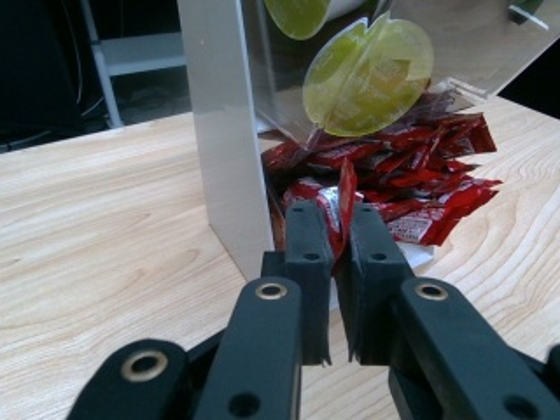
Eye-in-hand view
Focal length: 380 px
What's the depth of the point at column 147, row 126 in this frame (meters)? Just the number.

0.456

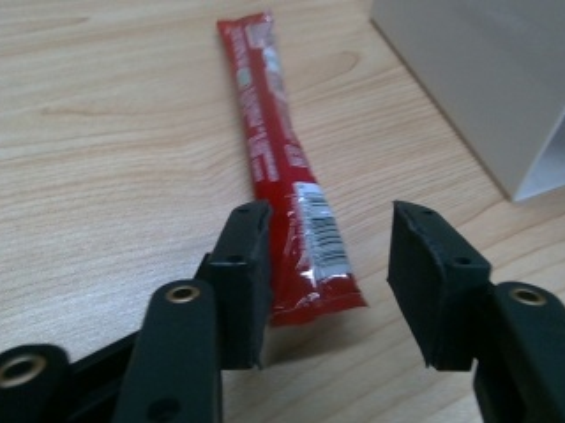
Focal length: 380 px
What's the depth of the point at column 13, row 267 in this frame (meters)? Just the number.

0.119

